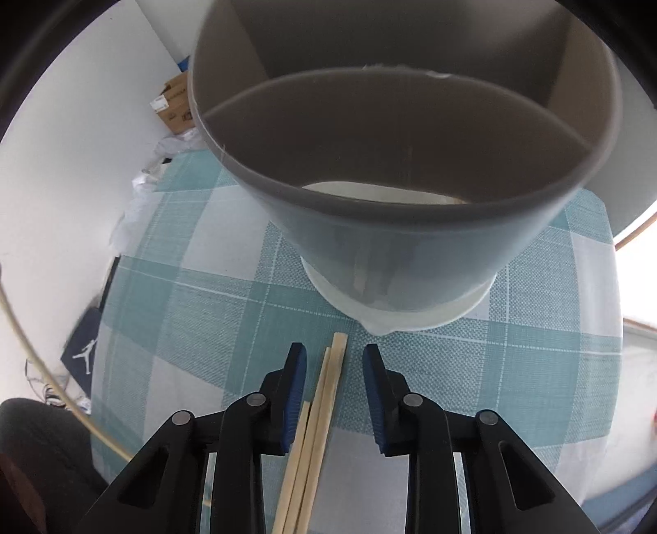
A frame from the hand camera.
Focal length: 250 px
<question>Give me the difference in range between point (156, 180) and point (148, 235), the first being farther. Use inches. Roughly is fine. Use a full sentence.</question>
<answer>The depth gap between point (148, 235) and the farther point (156, 180) is 20 inches.</answer>
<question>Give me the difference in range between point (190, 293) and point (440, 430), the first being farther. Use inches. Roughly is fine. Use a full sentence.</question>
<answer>The depth gap between point (440, 430) and the farther point (190, 293) is 4 inches.</answer>
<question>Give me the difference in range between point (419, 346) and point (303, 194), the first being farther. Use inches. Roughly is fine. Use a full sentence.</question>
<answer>The depth gap between point (303, 194) and the farther point (419, 346) is 3 inches.</answer>
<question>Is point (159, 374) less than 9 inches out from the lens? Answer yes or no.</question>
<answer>Yes</answer>
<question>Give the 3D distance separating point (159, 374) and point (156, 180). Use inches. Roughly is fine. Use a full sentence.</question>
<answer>The distance from point (159, 374) to point (156, 180) is 35 inches.</answer>
